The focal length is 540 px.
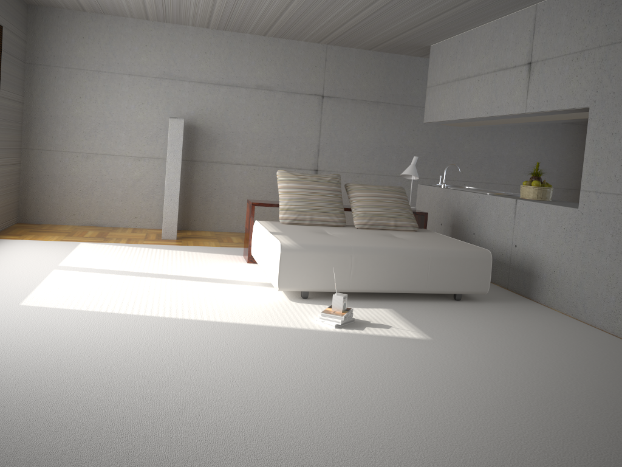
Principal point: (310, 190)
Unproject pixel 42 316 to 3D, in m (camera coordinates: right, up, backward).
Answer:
(-1.93, -0.90, -3.86)

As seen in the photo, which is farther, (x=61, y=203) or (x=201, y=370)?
(x=61, y=203)

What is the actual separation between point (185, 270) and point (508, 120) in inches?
173

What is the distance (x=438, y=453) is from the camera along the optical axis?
2.43 metres

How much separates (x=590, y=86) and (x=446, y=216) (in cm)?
289

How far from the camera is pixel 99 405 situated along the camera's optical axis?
262 cm

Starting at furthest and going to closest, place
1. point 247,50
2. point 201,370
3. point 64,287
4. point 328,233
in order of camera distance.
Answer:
1. point 247,50
2. point 328,233
3. point 64,287
4. point 201,370

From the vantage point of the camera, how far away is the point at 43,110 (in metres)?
7.80

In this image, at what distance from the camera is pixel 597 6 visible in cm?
497

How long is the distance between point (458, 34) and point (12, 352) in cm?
648

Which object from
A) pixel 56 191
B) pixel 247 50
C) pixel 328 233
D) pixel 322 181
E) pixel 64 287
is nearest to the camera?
pixel 64 287

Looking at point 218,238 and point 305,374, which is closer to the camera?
point 305,374

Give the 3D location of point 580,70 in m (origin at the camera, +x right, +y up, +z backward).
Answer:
(2.57, 1.14, -5.12)

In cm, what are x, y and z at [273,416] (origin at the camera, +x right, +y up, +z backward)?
(-18, -112, -265)

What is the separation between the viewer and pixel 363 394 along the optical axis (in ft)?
9.79

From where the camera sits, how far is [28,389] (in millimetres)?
2732

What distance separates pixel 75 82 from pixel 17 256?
3178mm

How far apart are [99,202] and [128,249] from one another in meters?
1.91

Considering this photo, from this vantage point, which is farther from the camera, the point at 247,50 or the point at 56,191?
the point at 247,50

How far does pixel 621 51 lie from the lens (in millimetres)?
4664

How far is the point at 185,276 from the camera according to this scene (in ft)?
17.7

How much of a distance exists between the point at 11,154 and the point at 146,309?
4419 mm

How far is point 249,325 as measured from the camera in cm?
403
